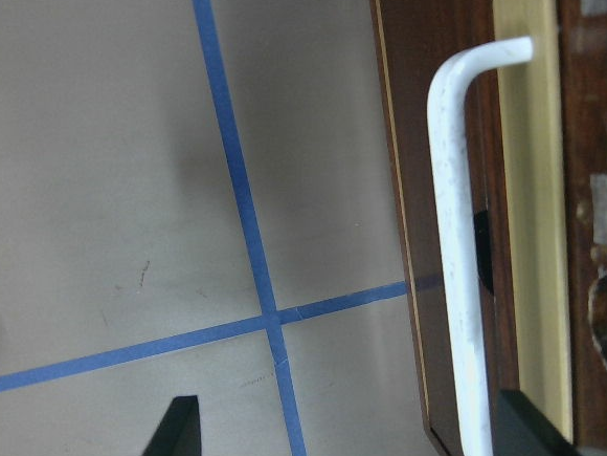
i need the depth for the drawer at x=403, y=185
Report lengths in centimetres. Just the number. 30
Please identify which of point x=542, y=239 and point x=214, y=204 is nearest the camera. point x=542, y=239
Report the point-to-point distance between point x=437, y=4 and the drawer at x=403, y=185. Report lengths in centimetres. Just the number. 11
